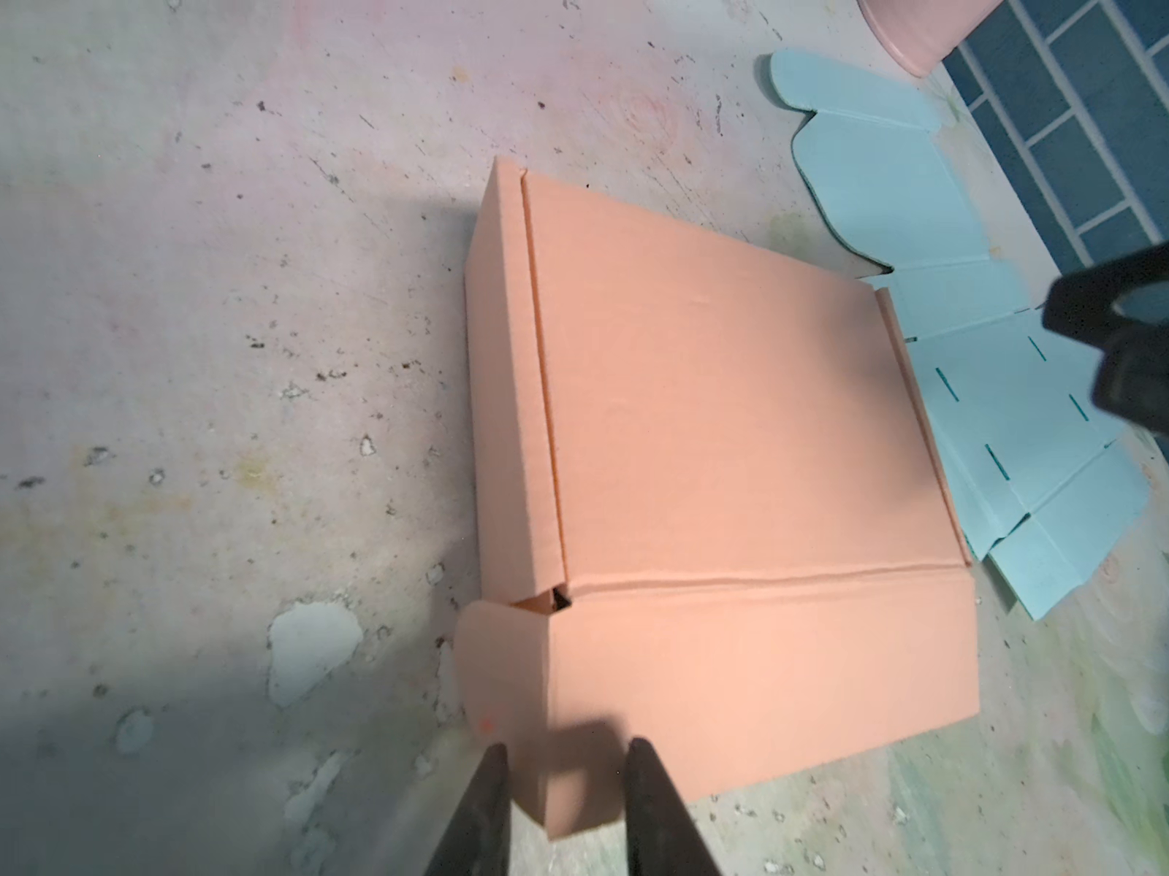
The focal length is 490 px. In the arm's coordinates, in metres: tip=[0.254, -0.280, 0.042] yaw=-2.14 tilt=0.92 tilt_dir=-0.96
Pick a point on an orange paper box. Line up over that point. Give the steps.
Orange paper box: pixel (727, 604)
Spot straight below the gripper: (560, 764)
Error right in the picture ~ 0.034 m
Error up in the picture ~ 0.027 m
Picture right, in the arm's axes = (cos(yaw), sin(yaw)) = (cos(-2.14), sin(-2.14)) = (-0.539, -0.842)
Picture up, in the arm's axes = (-sin(yaw), cos(yaw)) = (0.842, -0.539)
Move = error right * picture right + error up * picture up = 0.034 * (-0.539, -0.842) + 0.027 * (0.842, -0.539) = (0.004, -0.043) m
New position = tip + move = (0.254, -0.280) + (0.004, -0.043) = (0.258, -0.323) m
Distance to move = sqrt(0.004**2 + (-0.043)**2) = 0.043 m
Lined up already (within 0.02 m)? 0.043 >= 0.02, so no
